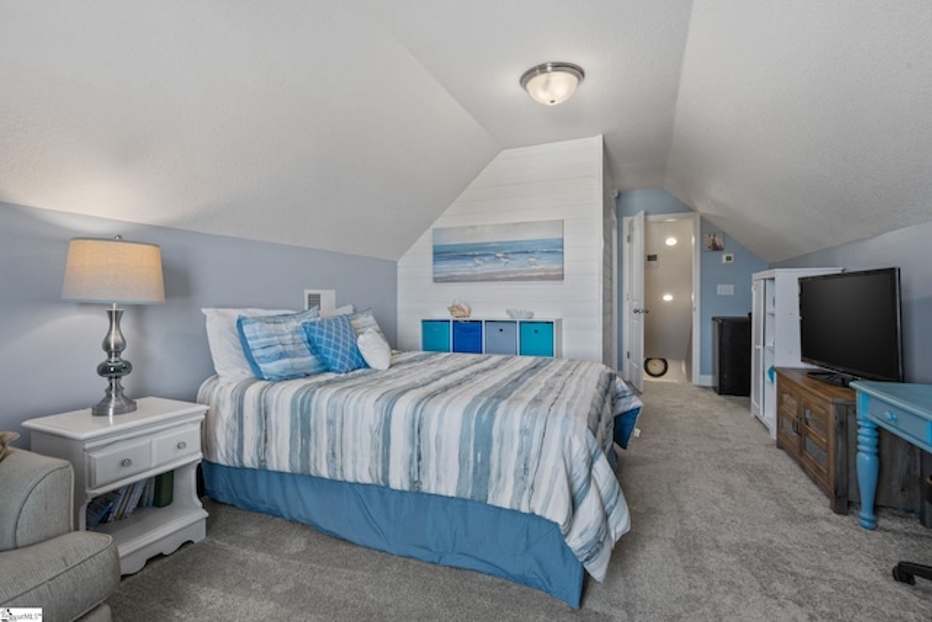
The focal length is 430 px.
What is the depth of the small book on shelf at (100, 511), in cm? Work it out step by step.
Edge pixels: (106, 494), (89, 529)
Real size ~ 17.1 cm
Size in pixels = sqrt((106 - 89)**2 + (529 - 494)**2) = 39 px
Distance from the camera = focal length * real size / size in pixels = 430 * 17.1 / 39 = 188.5 cm
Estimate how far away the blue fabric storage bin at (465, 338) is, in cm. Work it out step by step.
Edge pixels: (467, 320), (467, 353)
Real size ~ 31.3 cm
Size in pixels = 353 - 320 = 33 px
Distance from the camera = focal length * real size / size in pixels = 430 * 31.3 / 33 = 407.8 cm
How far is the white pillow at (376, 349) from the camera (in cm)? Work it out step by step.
Edge pixels: (364, 331), (386, 369)
Real size ~ 28.0 cm
Size in pixels = sqrt((386 - 364)**2 + (369 - 331)**2) = 44 px
Distance from the camera = focal length * real size / size in pixels = 430 * 28.0 / 44 = 273.6 cm
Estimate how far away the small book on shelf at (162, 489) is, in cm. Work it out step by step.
Edge pixels: (163, 473), (162, 507)
Real size ~ 16.0 cm
Size in pixels = sqrt((163 - 162)**2 + (507 - 473)**2) = 34 px
Distance from the camera = focal length * real size / size in pixels = 430 * 16.0 / 34 = 202.4 cm
